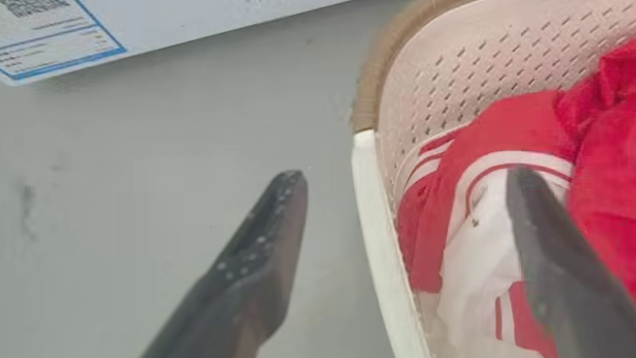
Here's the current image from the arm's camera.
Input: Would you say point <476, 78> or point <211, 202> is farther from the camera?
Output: point <211, 202>
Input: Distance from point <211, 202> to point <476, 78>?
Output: 20.3 centimeters
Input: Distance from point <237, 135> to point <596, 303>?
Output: 34.3 centimeters
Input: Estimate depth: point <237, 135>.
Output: 38.8 centimeters
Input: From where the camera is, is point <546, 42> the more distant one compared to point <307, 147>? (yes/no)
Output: no
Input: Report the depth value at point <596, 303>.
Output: 6.0 centimeters
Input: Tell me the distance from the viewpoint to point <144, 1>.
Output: 33.4 centimeters
